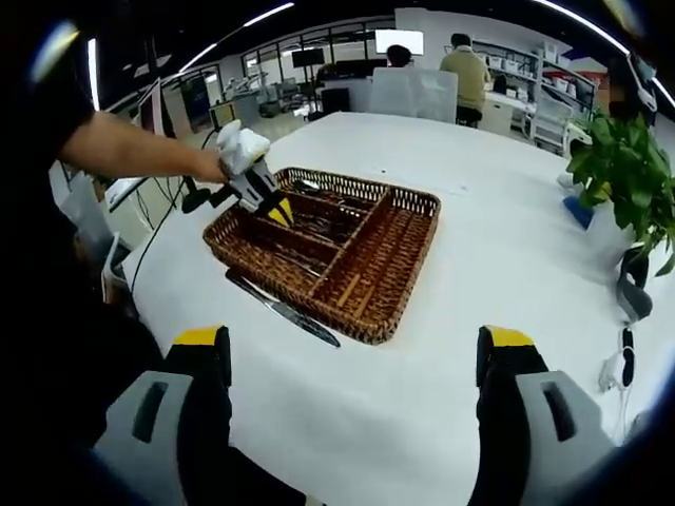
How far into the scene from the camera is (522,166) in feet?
1.79

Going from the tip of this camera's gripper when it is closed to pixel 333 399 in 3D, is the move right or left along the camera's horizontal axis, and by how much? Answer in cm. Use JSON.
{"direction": "left", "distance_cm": 2.7}

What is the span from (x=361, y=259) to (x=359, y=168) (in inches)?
12.33

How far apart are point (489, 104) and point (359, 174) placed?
8.648 ft

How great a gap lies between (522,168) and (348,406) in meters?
0.77

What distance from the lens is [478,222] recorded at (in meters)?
0.37

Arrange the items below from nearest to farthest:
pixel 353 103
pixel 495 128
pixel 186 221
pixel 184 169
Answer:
pixel 184 169
pixel 186 221
pixel 495 128
pixel 353 103

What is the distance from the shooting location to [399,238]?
0.35 meters

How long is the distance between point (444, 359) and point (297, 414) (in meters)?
0.17

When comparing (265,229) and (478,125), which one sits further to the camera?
(478,125)

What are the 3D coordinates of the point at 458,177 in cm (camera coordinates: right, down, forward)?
(27.1, -14.3, 49.3)

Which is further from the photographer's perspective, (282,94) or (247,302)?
(282,94)

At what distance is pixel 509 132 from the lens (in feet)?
6.75

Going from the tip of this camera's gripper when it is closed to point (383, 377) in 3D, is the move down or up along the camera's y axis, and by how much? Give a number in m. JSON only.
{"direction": "down", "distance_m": 0.101}

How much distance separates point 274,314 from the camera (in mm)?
276

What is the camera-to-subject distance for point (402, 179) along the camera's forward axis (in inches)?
19.64

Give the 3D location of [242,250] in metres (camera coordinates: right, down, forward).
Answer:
(-0.190, 0.027, 0.367)

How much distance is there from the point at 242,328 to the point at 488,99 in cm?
304.9

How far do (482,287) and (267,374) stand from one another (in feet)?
1.01

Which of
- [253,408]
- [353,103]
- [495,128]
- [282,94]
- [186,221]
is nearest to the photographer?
[253,408]

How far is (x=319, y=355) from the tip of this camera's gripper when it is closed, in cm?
14.2

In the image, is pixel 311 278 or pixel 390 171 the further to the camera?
pixel 390 171

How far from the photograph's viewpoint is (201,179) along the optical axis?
312 mm

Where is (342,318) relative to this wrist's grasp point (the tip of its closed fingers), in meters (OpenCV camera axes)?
(-0.018, 0.033, 0.096)

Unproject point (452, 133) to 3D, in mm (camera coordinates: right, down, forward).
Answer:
(418, -408, 758)

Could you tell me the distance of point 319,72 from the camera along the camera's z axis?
3.95 meters

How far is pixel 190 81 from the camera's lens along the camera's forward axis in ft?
12.70
